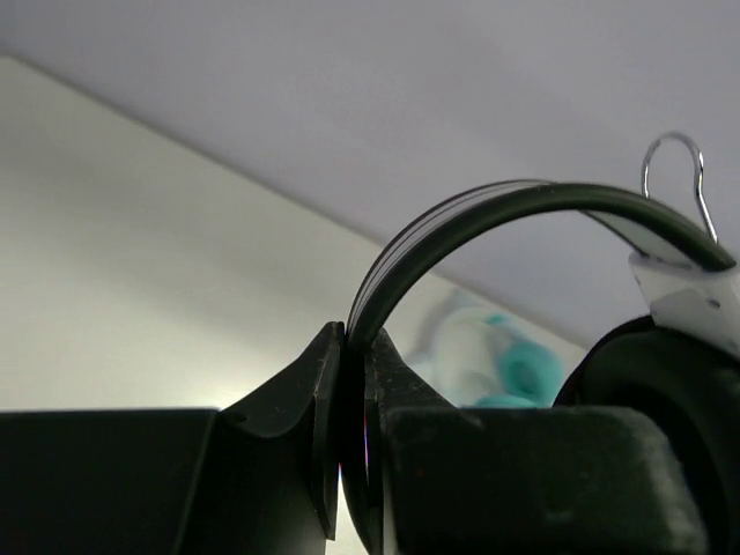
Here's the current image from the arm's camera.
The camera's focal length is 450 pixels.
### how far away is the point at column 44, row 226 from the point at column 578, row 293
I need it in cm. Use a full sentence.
Measured point to point, the point at column 578, row 293 and the point at column 44, row 226 are 63.4 centimetres apart.

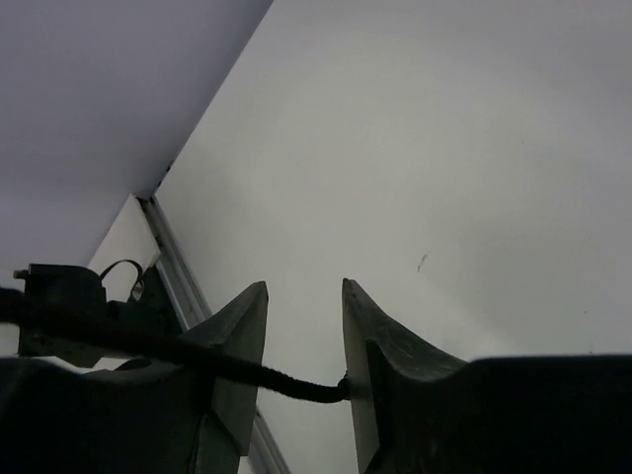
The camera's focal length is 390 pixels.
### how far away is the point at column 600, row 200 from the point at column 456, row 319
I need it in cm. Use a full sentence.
Measured point to point, the point at column 456, row 319 and the point at column 600, row 200 are 10.4 centimetres apart.

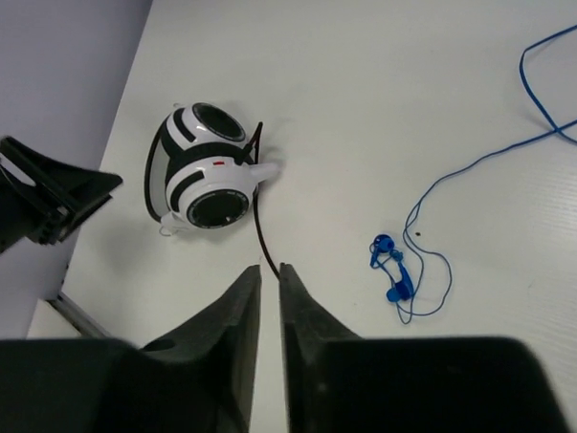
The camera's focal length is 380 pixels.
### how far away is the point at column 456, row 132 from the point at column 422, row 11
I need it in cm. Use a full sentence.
Measured point to point, the point at column 422, row 11 and the point at column 456, row 132 are 13.2 centimetres apart.

